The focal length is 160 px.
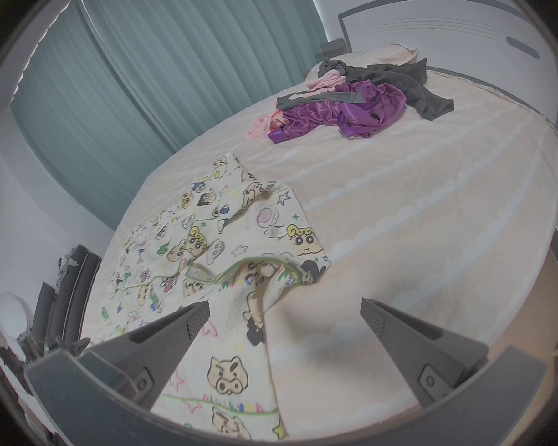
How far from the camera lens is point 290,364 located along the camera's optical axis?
0.375ft

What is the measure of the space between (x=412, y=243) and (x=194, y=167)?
25.76 inches

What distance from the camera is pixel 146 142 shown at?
1.20 metres

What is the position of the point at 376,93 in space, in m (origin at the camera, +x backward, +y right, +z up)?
(-0.309, 0.249, 0.334)

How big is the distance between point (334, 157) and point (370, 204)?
12.2 centimetres

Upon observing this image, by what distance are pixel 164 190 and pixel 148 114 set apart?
3.873 ft

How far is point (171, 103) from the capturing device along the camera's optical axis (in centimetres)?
105.2

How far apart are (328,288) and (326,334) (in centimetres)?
4.2

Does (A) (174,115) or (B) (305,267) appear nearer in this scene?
(B) (305,267)

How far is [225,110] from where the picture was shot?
1256 mm

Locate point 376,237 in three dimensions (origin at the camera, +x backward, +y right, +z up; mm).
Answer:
(-154, 102, -15)

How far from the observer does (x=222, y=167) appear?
39.3cm

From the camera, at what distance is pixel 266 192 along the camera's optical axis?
253 millimetres

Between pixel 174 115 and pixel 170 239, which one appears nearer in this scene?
pixel 170 239

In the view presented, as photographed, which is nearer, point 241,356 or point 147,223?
point 241,356

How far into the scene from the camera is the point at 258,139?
1.479 feet

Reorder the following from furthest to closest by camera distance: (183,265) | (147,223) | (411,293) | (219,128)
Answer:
(219,128) → (147,223) → (183,265) → (411,293)

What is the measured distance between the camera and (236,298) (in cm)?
14.8

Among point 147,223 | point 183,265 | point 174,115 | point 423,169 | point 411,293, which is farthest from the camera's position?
point 174,115

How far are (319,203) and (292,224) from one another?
5.0 cm

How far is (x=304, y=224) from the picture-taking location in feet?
0.65

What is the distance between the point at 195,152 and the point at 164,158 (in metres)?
1.01

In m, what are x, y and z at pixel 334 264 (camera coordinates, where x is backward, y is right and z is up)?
(-0.157, 0.056, -0.042)
